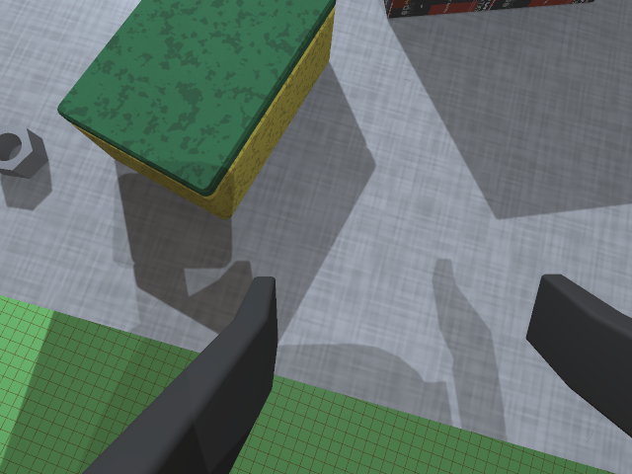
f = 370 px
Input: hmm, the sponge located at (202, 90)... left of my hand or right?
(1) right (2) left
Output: 2
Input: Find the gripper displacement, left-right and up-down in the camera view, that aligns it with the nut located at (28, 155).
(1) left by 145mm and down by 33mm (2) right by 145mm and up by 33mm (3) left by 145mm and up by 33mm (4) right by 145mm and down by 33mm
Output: 3
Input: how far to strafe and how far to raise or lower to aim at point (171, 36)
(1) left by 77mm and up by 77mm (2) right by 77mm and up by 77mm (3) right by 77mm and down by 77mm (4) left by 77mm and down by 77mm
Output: 1
